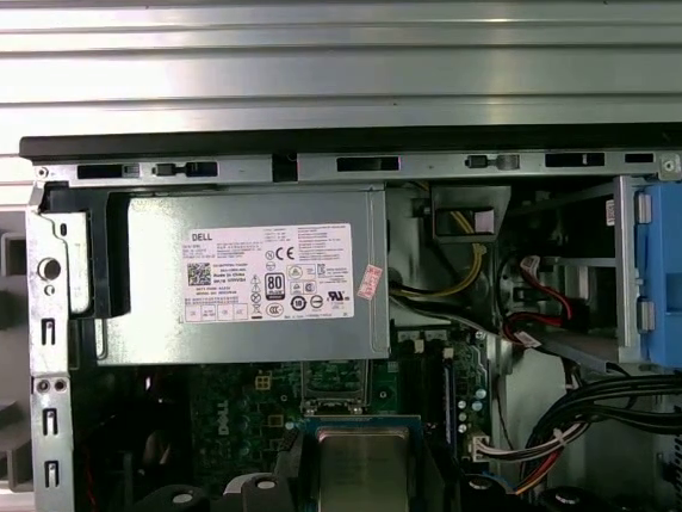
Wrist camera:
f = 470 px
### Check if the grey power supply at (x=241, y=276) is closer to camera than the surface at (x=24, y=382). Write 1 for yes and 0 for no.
1

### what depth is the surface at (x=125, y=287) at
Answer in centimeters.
21.1

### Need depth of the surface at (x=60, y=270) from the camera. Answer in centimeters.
19.8

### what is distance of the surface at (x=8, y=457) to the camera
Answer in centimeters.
32.1

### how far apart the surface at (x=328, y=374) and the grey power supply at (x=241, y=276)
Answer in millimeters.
167

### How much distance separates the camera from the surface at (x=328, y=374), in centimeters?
35.5

